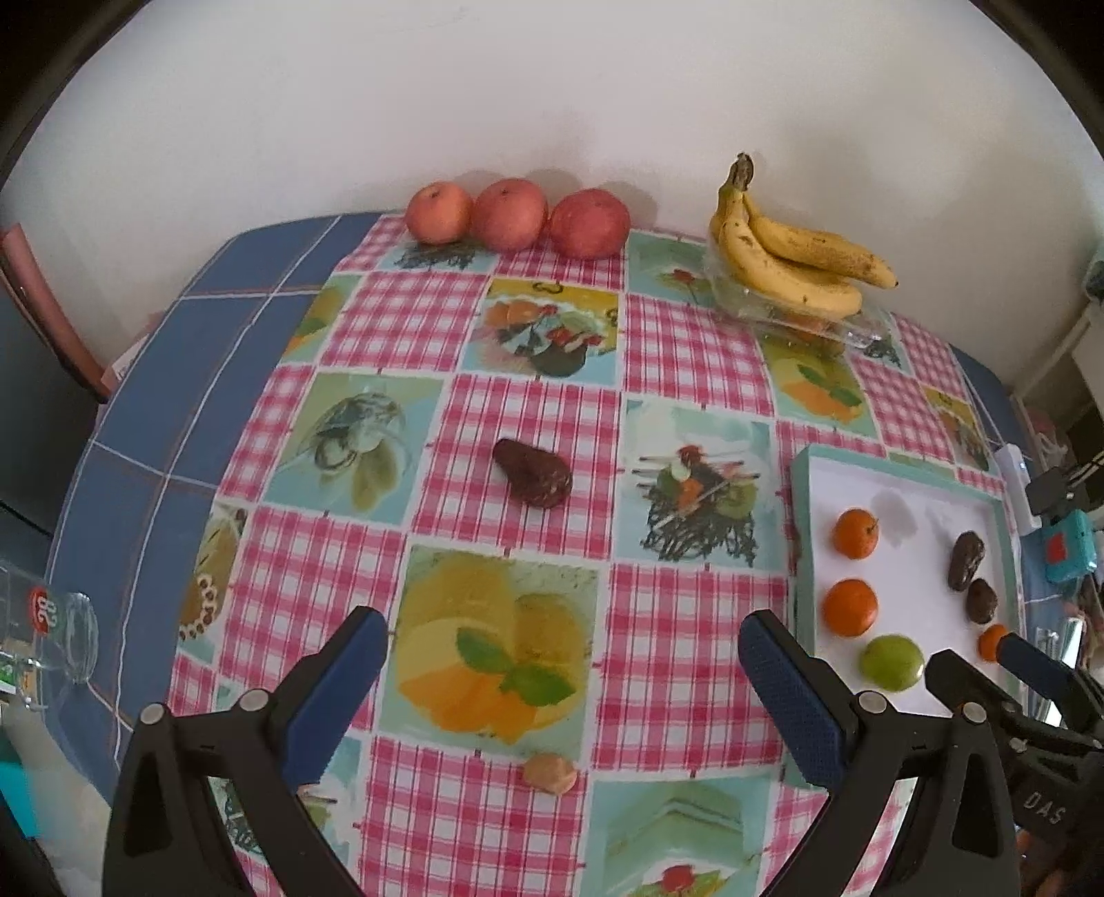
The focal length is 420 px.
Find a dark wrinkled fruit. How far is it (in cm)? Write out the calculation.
Pixel: (538, 475)
Edges: (497, 464), (571, 488)
Size in pixels = √((571 − 497)² + (488 − 464)²) = 78 px
Actual size ≈ 4.7 cm
Distance from the camera = focal length × actual size / size in pixels = 420 × 4.7 / 78 = 25.3 cm
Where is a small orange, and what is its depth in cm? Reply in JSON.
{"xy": [849, 608], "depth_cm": 20.9}
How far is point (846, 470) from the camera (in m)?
0.273
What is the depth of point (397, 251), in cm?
36.9
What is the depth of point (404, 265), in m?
0.355
